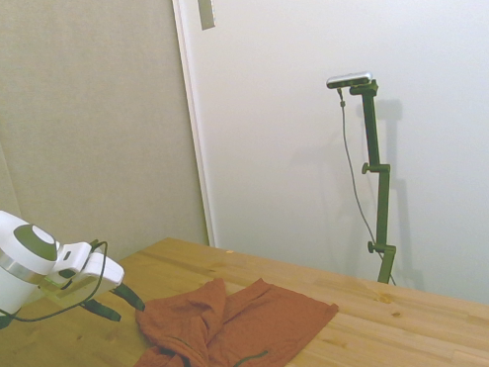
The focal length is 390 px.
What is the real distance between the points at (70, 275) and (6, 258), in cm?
13.3
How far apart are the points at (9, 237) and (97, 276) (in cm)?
17.2
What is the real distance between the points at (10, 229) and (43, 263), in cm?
7.9
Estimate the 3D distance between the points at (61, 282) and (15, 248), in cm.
14.3
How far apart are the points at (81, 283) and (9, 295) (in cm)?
16.9
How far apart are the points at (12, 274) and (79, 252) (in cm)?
13.4
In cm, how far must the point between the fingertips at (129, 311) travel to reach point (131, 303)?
6.0
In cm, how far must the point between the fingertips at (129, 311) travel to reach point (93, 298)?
8.5
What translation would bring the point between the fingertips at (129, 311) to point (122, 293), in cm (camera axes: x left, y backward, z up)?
0.0, 6.5, 5.6
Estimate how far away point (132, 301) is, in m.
0.818
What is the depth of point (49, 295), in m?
0.821
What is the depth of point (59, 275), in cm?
73.0
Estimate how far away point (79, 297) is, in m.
0.811
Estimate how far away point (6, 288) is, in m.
0.614
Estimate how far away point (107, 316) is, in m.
0.869
